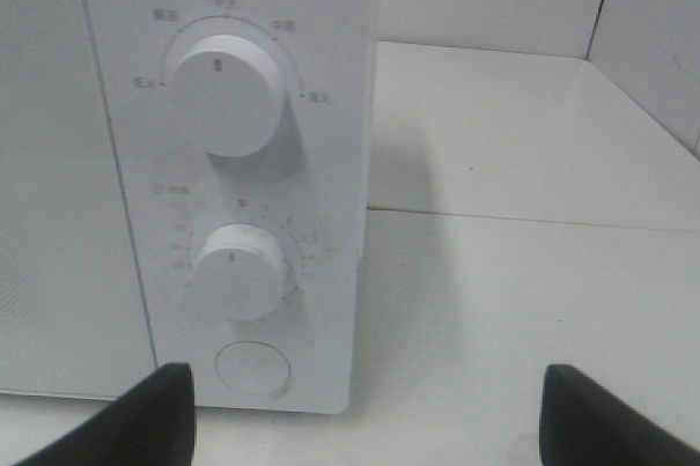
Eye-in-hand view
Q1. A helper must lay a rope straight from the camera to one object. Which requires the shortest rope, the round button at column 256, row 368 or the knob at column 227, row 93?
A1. the knob

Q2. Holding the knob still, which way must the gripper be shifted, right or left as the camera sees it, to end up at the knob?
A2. left

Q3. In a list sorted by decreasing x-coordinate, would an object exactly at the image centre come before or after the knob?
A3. before

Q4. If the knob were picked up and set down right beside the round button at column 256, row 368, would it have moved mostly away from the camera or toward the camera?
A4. away from the camera

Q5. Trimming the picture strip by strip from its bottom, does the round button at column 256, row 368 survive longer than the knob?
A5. no

